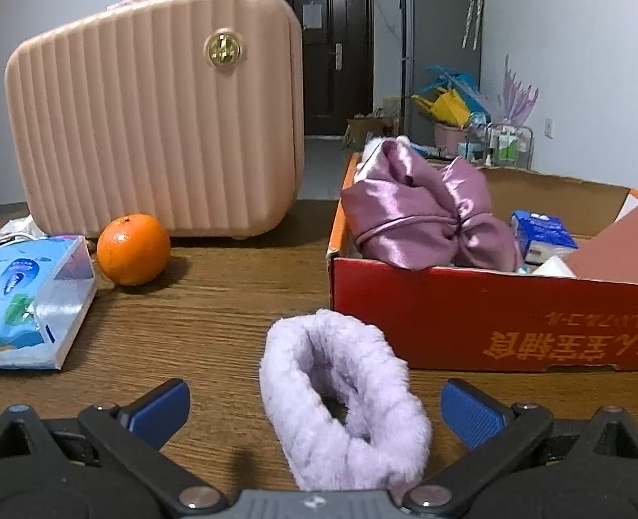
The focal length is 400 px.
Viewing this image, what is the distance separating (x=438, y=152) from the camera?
2.575 meters

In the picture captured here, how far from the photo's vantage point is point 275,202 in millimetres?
343

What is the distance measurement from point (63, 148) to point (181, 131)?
0.134 meters

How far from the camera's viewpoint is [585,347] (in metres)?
0.194

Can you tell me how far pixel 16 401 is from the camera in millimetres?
186

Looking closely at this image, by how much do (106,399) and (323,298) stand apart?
0.546 feet

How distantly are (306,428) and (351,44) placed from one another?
4661 millimetres

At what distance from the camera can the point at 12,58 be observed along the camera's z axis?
0.272 metres

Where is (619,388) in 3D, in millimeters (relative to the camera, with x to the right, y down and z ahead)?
(193, 79, 189)

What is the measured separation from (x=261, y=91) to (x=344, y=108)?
4456mm

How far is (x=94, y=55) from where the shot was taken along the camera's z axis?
0.905 ft

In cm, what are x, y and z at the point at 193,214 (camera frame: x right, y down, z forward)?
(-11.4, -4.2, 34.7)

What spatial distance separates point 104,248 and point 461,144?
229.9cm

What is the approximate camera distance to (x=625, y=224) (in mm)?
237

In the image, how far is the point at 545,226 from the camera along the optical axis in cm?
34.2

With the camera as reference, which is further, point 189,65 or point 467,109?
point 467,109

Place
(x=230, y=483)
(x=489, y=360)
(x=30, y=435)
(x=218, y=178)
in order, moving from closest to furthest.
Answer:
(x=30, y=435), (x=230, y=483), (x=489, y=360), (x=218, y=178)

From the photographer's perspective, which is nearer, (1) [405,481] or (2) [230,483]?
(1) [405,481]

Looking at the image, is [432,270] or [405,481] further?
[432,270]

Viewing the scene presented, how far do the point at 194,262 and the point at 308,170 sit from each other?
311.2cm

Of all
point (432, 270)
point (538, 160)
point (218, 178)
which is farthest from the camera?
point (538, 160)

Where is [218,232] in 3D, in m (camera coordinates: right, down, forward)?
(-0.092, -0.025, 0.356)

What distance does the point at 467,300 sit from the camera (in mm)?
189
